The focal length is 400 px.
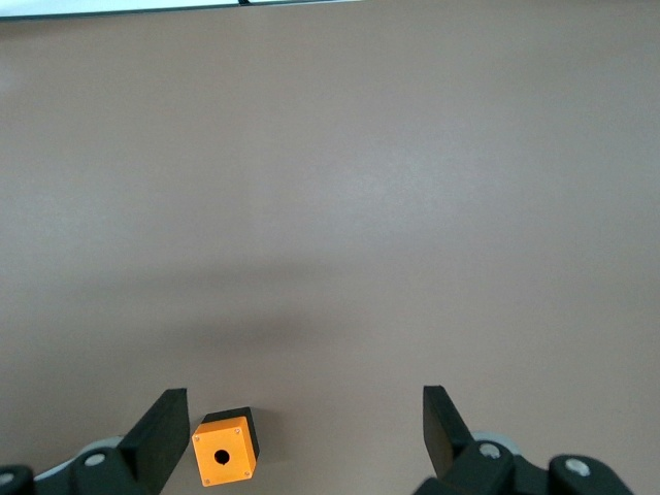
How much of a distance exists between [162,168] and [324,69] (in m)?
0.280

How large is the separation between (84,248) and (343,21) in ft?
1.685

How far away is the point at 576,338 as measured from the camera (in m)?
0.610

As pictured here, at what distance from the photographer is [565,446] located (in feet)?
2.045

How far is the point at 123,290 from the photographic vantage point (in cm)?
60.5

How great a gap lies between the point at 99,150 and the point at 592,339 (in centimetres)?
80.2

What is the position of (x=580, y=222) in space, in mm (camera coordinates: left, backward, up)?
(-373, -597, 41)

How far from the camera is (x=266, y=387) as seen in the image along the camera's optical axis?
2.021 ft

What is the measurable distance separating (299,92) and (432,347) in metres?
0.431

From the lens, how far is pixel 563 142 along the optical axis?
0.588m

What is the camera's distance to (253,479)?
2.059ft

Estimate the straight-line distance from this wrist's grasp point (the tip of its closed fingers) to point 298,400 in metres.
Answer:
0.488

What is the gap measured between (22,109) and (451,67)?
0.636 metres

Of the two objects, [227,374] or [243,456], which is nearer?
[243,456]

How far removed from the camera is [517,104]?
1.916ft

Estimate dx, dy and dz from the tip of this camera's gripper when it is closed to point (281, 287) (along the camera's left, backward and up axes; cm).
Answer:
(6.7, -44.1, 0.2)

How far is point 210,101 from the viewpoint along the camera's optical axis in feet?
1.918

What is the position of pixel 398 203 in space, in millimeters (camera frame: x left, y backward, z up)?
(-98, -595, 68)

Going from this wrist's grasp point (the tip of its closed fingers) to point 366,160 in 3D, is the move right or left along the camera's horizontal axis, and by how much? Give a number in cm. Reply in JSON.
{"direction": "right", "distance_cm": 6.1}

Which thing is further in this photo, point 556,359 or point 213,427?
point 556,359

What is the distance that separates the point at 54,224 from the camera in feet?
1.961

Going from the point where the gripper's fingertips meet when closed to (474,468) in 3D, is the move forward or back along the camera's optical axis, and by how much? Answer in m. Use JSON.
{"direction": "back", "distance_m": 0.066}

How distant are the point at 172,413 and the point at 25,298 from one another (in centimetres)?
62.9

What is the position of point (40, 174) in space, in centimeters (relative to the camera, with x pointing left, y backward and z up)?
(43.7, -59.2, 11.1)

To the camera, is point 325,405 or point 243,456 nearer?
point 243,456
